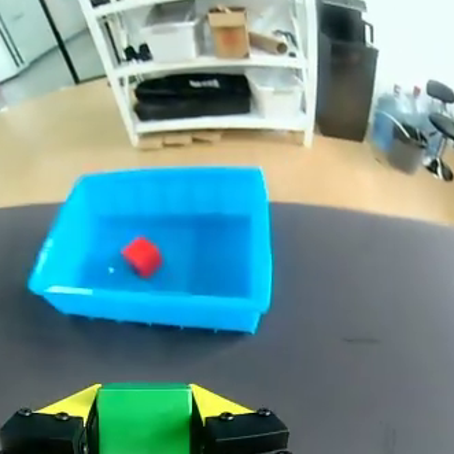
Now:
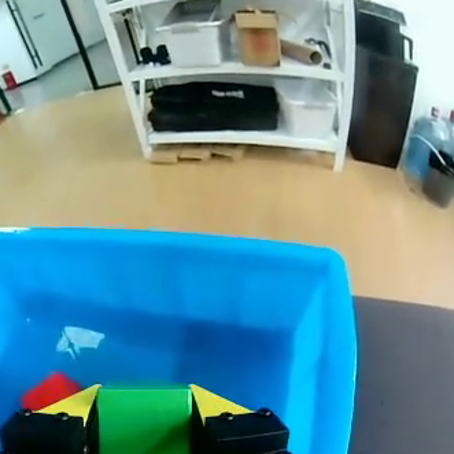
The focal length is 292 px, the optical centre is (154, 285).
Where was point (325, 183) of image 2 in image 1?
[297, 158]
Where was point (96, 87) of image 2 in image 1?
[78, 81]
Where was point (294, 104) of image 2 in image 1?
[264, 90]
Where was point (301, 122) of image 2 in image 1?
[271, 106]
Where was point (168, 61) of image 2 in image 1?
[149, 57]
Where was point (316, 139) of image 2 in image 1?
[286, 120]
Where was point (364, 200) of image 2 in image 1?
[331, 171]
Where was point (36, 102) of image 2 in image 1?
[18, 99]
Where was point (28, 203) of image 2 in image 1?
[26, 194]
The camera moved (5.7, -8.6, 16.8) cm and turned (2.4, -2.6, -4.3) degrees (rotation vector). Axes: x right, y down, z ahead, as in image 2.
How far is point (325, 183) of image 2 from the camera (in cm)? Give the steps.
In image 1: (297, 158)
Lens distortion: too large to triangulate
Estimated depth ≈ 120.4 cm
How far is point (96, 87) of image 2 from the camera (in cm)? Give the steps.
In image 1: (78, 81)
Lens distortion: too large to triangulate
Estimated depth ≈ 265.2 cm
